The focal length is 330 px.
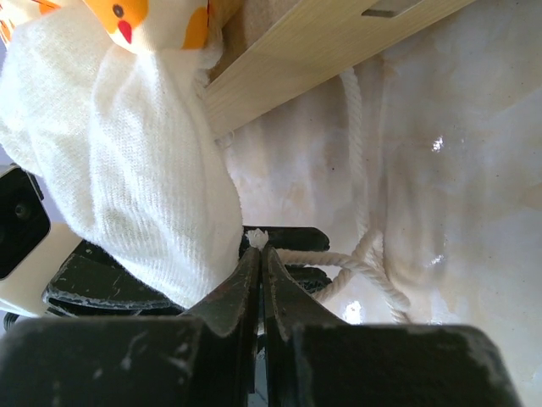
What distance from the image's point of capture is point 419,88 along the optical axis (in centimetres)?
14.6

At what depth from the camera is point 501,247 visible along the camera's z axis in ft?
0.444

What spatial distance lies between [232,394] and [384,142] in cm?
14.4

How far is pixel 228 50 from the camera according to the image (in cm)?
8.4

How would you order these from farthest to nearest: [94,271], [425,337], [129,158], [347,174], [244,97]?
[347,174]
[94,271]
[244,97]
[129,158]
[425,337]

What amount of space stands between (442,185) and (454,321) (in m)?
0.069

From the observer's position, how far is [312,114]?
0.676 feet

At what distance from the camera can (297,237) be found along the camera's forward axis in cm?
17.2

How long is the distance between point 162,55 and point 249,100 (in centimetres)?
6.2

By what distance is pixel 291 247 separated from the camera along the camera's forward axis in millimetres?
172

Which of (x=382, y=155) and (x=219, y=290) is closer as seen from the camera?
(x=219, y=290)

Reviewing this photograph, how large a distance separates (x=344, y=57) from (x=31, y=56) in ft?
0.277

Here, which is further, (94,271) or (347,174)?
(347,174)

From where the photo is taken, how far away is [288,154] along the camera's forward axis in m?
0.238

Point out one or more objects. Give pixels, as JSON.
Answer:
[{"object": "white cord", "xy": [356, 261]}]

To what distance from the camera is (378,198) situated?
182 millimetres

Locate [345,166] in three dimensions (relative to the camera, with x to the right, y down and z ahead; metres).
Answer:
(0.044, -0.023, 0.196)

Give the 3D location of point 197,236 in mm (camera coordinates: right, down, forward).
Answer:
(-20, 8, 89)
